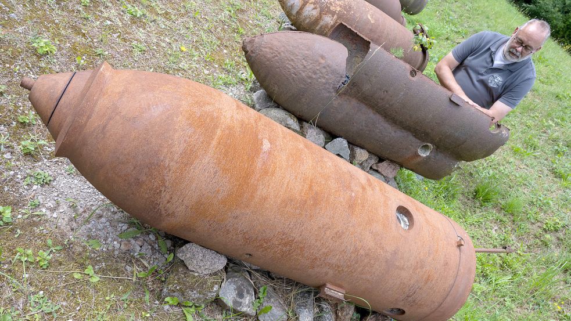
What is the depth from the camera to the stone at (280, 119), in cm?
318.2
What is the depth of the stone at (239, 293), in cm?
233.6
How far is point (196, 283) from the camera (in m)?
2.219
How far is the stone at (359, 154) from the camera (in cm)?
353.9
